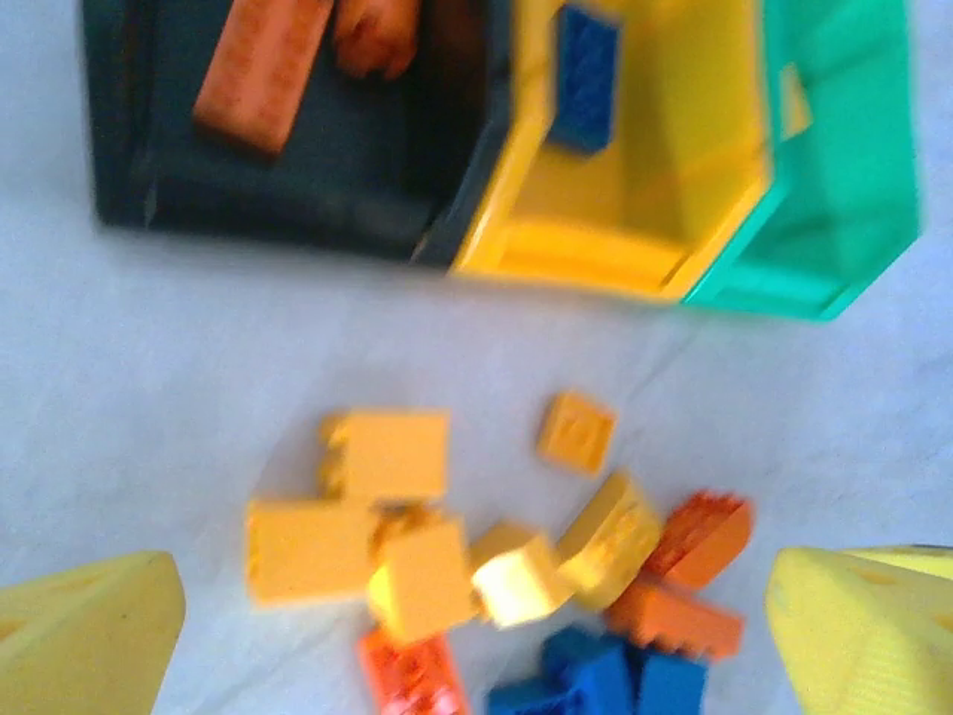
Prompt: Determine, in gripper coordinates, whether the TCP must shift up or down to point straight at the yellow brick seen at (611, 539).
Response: down

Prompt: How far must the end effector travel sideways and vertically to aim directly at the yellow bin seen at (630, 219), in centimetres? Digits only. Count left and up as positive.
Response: -8.4, 0.5

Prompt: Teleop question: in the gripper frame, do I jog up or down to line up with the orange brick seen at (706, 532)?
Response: down

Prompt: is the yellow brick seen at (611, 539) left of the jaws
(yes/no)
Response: No.

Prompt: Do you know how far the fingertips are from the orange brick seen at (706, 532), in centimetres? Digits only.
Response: 22.6

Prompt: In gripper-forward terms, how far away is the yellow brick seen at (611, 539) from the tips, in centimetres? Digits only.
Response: 13.3

